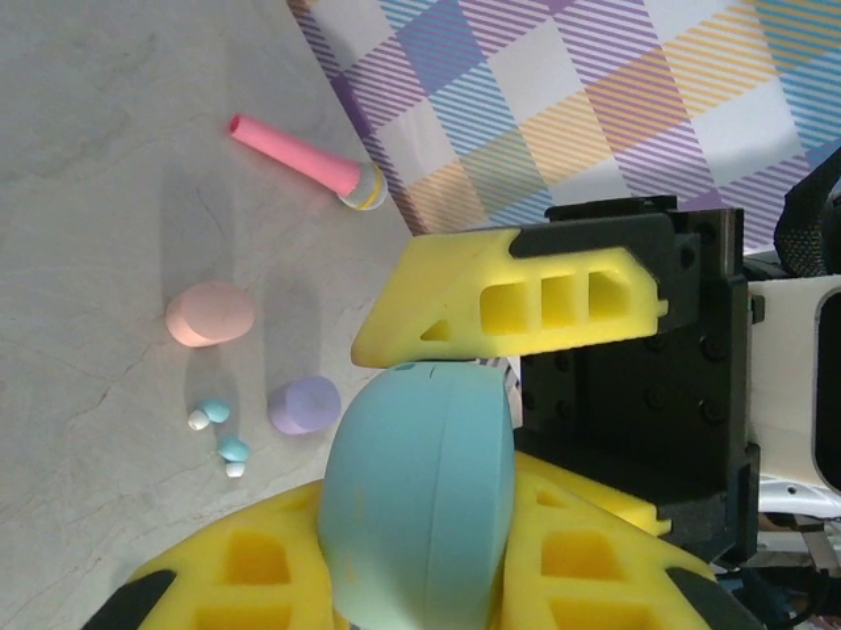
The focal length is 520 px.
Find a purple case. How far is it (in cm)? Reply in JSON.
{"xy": [305, 404], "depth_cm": 38.5}
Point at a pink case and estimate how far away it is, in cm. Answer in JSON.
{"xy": [210, 315], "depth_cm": 34.0}
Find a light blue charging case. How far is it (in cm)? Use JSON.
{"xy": [414, 499], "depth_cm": 6.4}
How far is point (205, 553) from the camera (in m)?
0.065
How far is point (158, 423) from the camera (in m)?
0.313
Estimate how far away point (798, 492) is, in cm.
37.9
